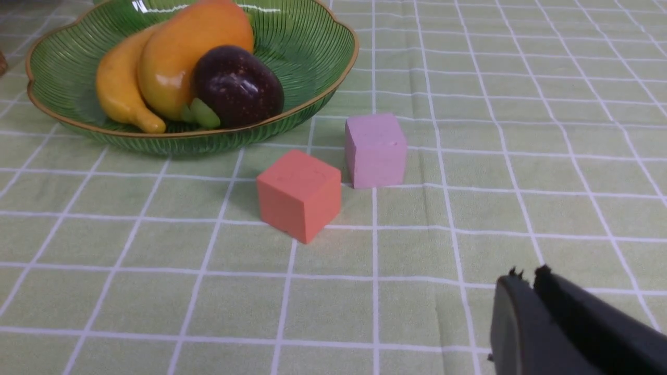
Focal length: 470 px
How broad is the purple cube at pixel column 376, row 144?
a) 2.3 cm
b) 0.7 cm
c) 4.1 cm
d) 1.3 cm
c
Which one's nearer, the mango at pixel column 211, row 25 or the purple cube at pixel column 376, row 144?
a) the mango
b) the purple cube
b
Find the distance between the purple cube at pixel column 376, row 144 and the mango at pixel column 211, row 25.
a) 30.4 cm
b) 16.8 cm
b
